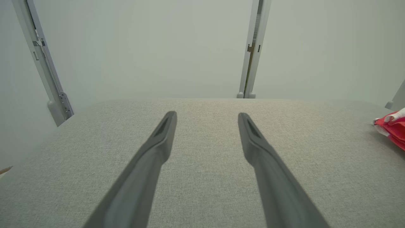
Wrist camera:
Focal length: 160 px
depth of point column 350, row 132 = 354 mm
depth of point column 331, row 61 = 845 mm
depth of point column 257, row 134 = 87 mm
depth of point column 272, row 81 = 882 mm
